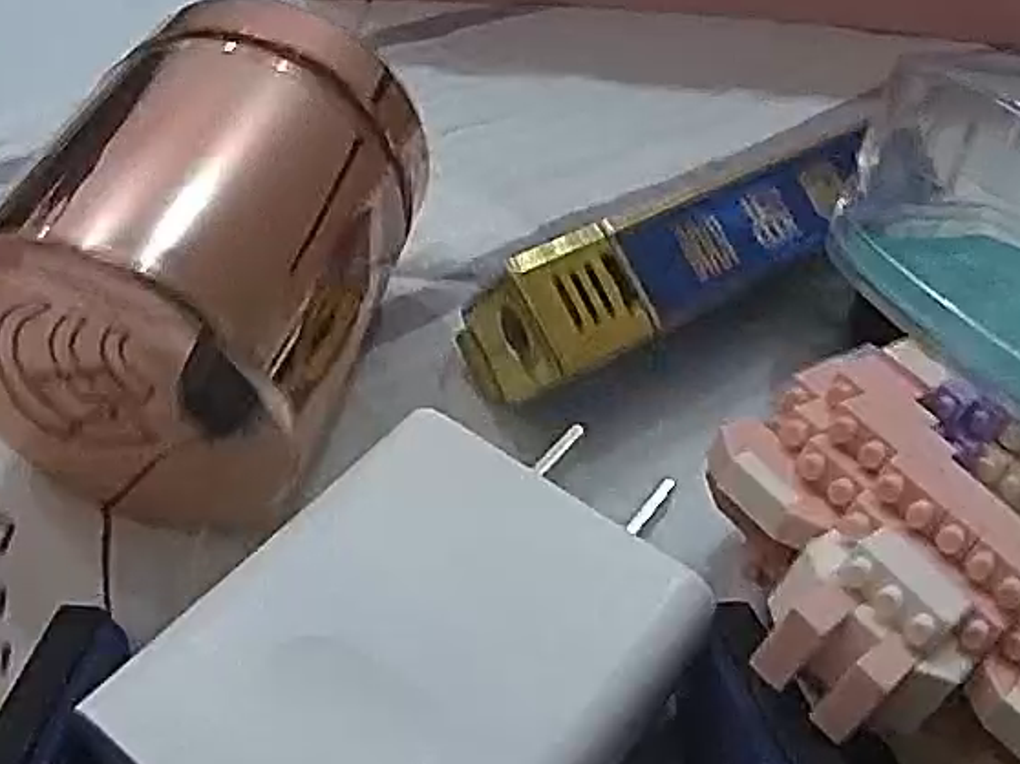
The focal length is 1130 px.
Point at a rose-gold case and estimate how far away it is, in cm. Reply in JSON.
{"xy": [159, 317], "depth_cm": 10.2}
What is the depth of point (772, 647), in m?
0.09
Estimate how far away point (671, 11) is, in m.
0.21
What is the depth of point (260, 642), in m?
0.10
